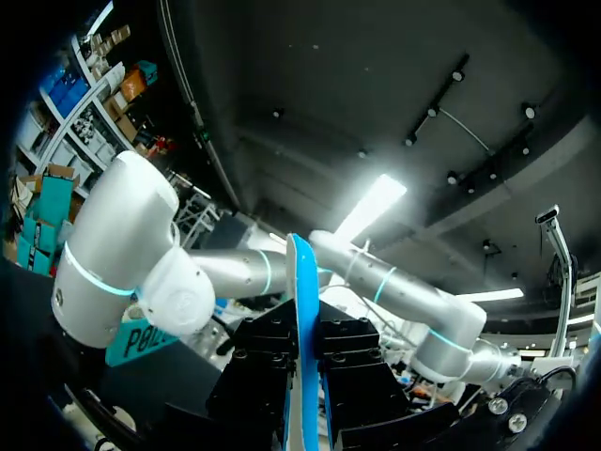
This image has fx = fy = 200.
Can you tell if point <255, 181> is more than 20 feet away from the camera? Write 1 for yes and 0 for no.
0

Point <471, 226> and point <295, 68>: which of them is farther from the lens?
Point <471, 226>.

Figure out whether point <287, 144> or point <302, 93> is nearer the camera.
Point <302, 93>.

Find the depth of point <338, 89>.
Roughly 5.5 feet.

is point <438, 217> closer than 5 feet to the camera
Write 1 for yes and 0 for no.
0

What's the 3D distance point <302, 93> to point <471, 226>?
Roughly 9.8 feet.

